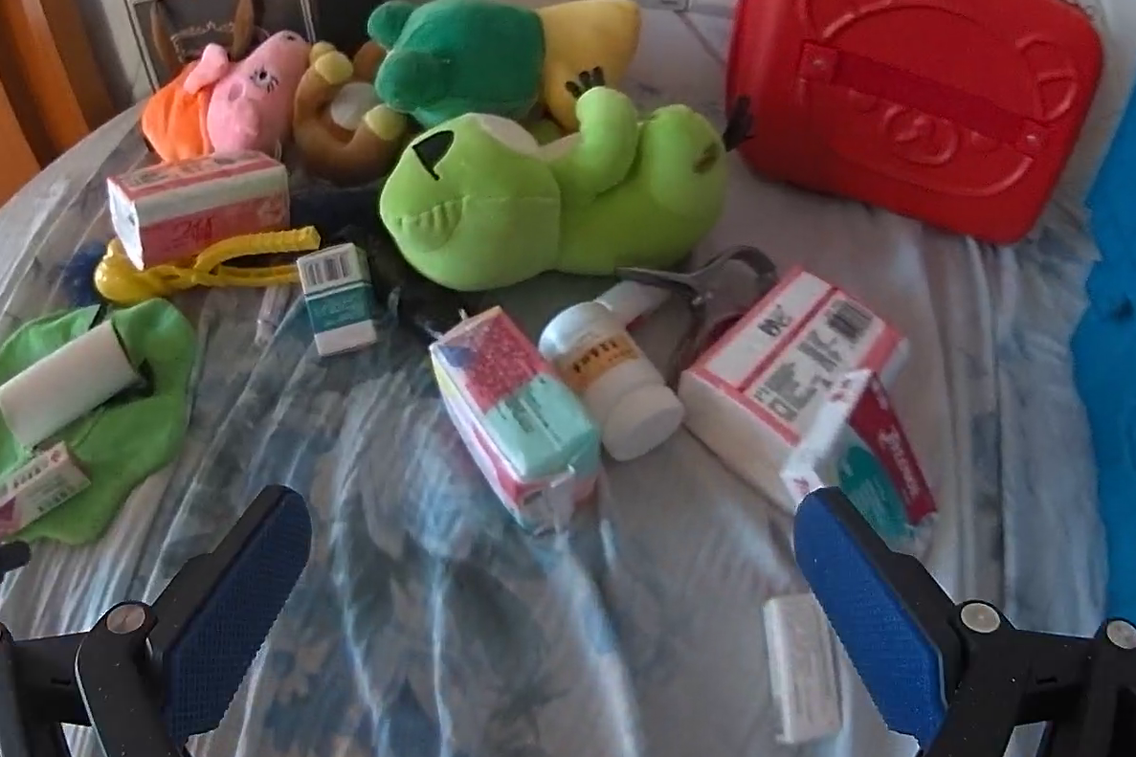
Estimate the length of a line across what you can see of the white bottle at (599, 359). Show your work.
Physical size ~ 8.4 cm
Edge pixels: (566, 309), (657, 446)
Size in pixels = sqrt((657 - 566)**2 + (446 - 309)**2) = 164 px
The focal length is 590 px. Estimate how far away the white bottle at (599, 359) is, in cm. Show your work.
Distance = focal length * physical size / size in pixels = 590 * 8.4 / 164 = 30.2 cm
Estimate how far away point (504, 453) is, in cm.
23.0
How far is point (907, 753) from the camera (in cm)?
17.5
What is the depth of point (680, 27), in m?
0.498
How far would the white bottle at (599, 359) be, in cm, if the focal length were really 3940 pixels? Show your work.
Distance = focal length * physical size / size in pixels = 3940 * 8.4 / 164 = 201.8 cm
